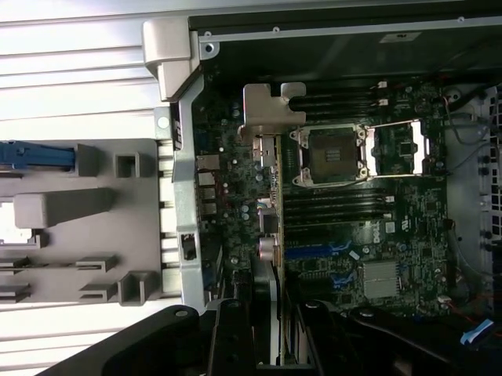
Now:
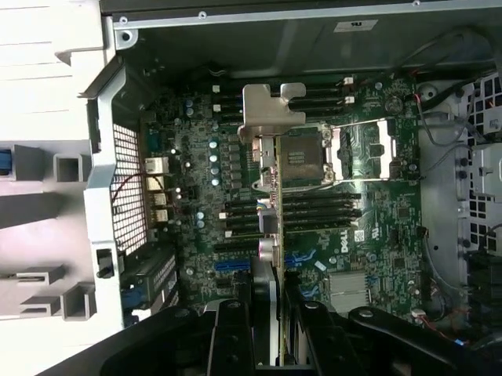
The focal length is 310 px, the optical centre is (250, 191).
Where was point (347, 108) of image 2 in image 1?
[380, 110]
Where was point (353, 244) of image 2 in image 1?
[384, 235]
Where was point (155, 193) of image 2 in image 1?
[206, 187]
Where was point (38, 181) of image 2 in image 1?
[93, 177]
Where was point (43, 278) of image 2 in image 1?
[100, 266]
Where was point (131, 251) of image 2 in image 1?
hidden
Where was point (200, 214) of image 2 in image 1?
[245, 207]
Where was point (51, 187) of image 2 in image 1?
[105, 183]
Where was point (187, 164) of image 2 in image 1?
[234, 161]
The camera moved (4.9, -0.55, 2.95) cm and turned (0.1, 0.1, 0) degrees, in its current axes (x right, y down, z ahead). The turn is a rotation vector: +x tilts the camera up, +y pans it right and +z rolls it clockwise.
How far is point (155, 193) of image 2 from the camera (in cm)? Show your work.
Same point in image 1: (206, 187)
Lens distortion: small
Without the rotation = (206, 187) rotated by (-0.1, -0.1, 0) degrees = (205, 188)
Parallax in x = 205 − 155 = 50 px
Pixels from centre = 205 − 250 = -45 px
Depth = (focal length × move right − pixels from centre × move ahead) / parallax = (310 × 4.9 − (-45) × 2.95) / 50 = (1519 − (-132.75)) / 50 = 1651.75 / 50 = 33.0 cm
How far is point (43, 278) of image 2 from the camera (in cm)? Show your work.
Same point in image 1: (100, 266)
Lens distortion: small
Without the rotation = (100, 266) rotated by (-0.1, -0.1, 0) degrees = (99, 267)
Parallax in x = 99 − 43 = 56 px
Pixels from centre = 99 − 250 = -151 px
Depth = (focal length × move right − pixels from centre × move ahead) / parallax = (310 × 4.9 − (-151) × 2.95) / 56 = (1519 − (-445.45)) / 56 = 1964.45 / 56 = 35.1 cm
